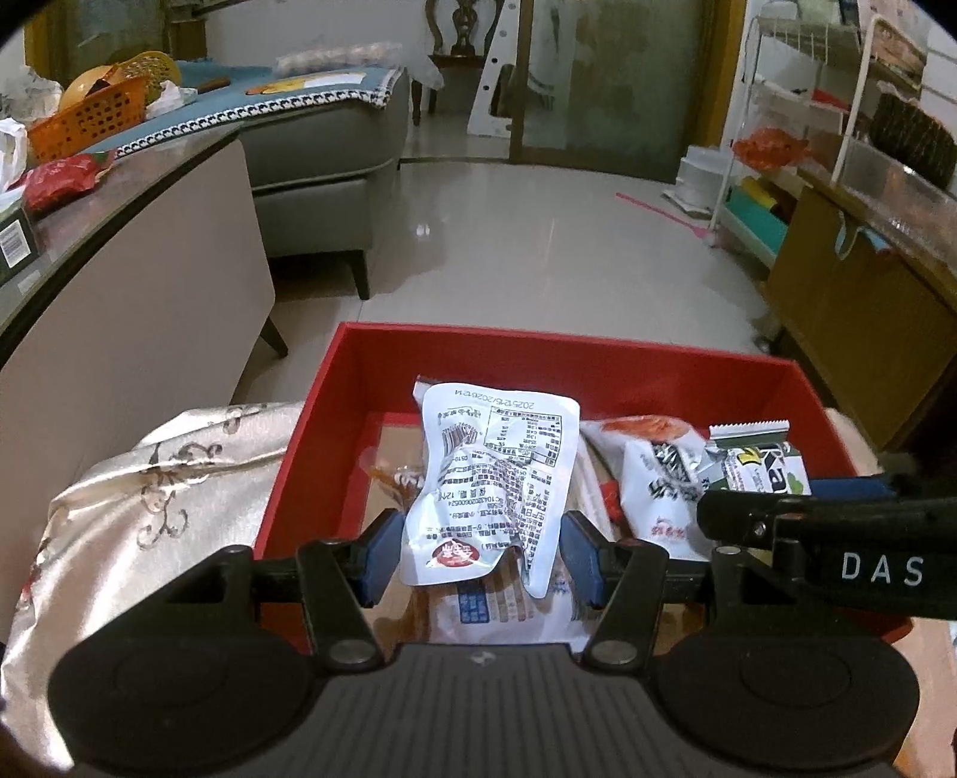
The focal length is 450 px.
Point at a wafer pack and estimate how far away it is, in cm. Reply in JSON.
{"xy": [757, 461], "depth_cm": 14.5}
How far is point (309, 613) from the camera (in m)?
0.069
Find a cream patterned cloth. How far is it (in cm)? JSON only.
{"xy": [150, 491], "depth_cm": 20.8}
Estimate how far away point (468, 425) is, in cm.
16.6
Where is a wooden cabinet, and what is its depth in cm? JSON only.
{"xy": [856, 324], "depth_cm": 47.5}
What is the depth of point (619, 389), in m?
0.246
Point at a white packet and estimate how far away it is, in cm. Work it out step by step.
Position in the image: (494, 473)
Endpoints: (424, 482), (566, 501)
Size in the image = sqrt((566 - 424)^2 + (501 - 482)^2) = 143 px
Actual size: about 5.0 cm
Depth = focal length * actual size / size in the image = 450 * 5.0 / 143 = 15.7 cm
